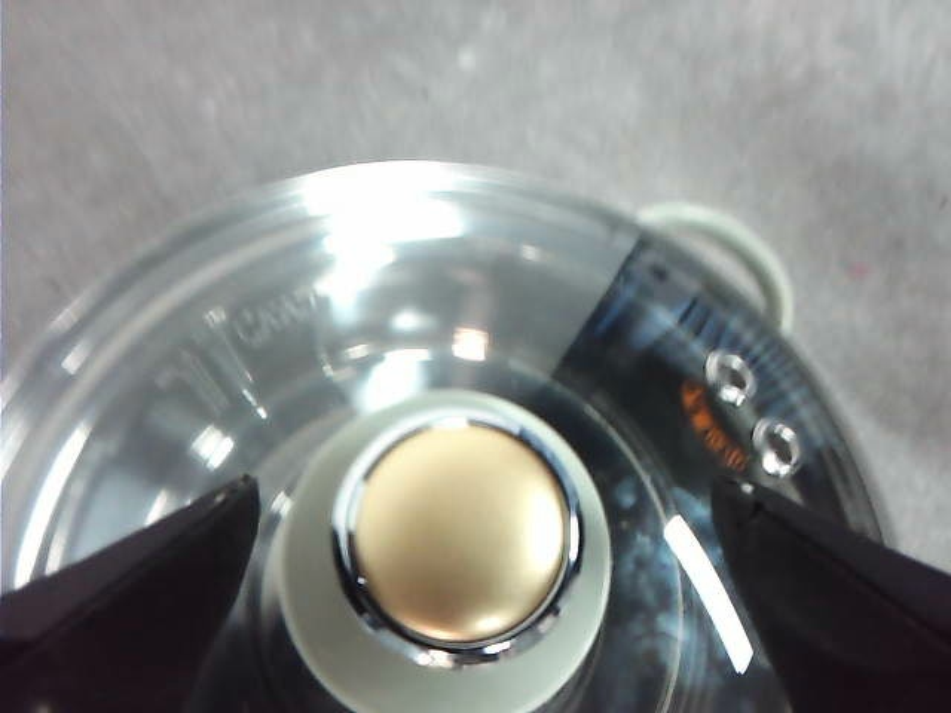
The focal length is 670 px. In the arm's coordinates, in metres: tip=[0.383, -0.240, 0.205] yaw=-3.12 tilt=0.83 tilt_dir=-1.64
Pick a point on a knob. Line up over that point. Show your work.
Knob: pixel (464, 528)
Going straight down, the gripper lands at: (486, 493)
Error right in the picture ~ -0.004 m
Error up in the picture ~ -0.007 m
Picture right, in the arm's axes = (cos(yaw), sin(yaw)) = (cos(-3.12), sin(-3.12)) = (-1.000, -0.022)
Picture up, in the arm's axes = (-sin(yaw), cos(yaw)) = (0.022, -1.000)
Move = error right * picture right + error up * picture up = -0.004 * (-1.000, -0.022) + (-0.007) * (0.022, -1.000) = (0.004, 0.007) m
Target = tip + move = (0.383, -0.240) + (0.004, 0.007) = (0.387, -0.233) m
Distance to move = sqrt(0.004**2 + 0.007**2) = 0.008 m
Lined up to begin with (within 0.02 m)? 0.008 < 0.02, so yes
